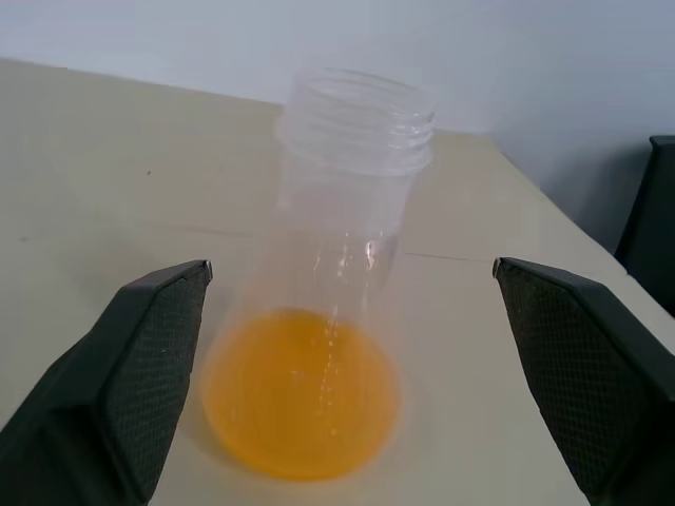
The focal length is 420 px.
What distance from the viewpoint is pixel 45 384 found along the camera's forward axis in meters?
0.057

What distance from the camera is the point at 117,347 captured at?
6.0 centimetres

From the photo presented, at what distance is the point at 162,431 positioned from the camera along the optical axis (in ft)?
0.237

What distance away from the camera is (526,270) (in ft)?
0.288

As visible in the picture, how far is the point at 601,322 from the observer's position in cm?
6.6

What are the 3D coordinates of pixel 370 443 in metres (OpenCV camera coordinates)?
(0.019, 0.092, 0.200)

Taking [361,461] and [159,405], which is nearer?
[159,405]

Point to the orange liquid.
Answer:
(301, 392)

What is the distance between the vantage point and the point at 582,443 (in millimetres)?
68

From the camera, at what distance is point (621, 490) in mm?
62

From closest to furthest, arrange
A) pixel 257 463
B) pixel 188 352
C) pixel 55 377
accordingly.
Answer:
pixel 55 377
pixel 188 352
pixel 257 463

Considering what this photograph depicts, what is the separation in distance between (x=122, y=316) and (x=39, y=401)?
0.051 ft

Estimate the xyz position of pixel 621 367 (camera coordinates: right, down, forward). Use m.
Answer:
(0.043, 0.017, 0.061)

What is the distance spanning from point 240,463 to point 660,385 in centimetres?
16.4

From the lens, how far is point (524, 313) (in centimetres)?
8.8

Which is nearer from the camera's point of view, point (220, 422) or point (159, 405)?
point (159, 405)

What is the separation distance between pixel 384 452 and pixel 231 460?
0.234 ft
